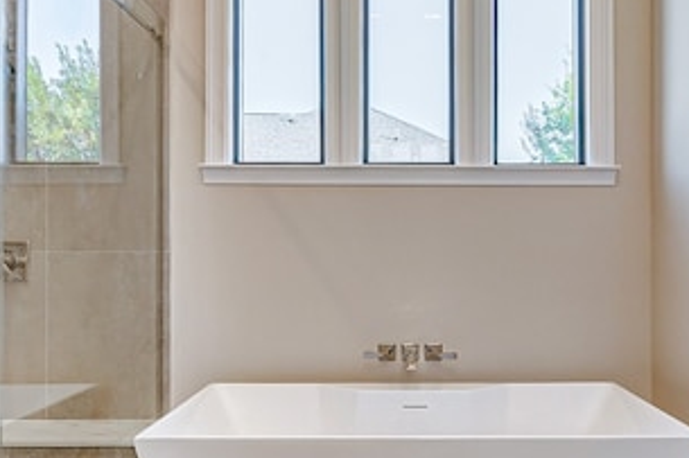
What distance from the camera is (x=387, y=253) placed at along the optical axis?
2.99 meters

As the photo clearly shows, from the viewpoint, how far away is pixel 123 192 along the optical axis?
108 inches

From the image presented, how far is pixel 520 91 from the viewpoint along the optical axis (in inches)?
122

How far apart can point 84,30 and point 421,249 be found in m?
1.43

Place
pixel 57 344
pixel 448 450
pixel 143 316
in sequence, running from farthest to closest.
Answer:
1. pixel 143 316
2. pixel 57 344
3. pixel 448 450

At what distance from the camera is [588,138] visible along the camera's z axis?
3009 millimetres

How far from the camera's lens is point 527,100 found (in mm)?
3094

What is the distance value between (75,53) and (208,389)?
1.22m

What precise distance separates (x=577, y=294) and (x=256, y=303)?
1.27 meters

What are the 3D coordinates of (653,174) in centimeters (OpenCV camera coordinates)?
(123, -21, 295)

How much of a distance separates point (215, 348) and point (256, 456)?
103cm

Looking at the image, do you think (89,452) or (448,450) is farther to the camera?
(89,452)

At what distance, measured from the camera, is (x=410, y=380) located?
2946 mm

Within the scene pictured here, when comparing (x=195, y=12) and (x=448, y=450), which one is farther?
(x=195, y=12)

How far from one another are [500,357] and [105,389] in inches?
58.2

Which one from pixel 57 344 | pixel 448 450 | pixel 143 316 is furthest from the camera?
pixel 143 316

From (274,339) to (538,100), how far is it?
1447 millimetres

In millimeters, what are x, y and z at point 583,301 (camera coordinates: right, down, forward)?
(961, 290, 2966)

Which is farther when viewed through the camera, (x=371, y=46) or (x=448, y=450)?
(x=371, y=46)

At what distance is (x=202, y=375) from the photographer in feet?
9.78

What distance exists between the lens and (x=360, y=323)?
298 cm

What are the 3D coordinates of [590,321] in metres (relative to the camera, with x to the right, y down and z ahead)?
(0.99, 0.37, 2.96)

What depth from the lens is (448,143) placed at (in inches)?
121
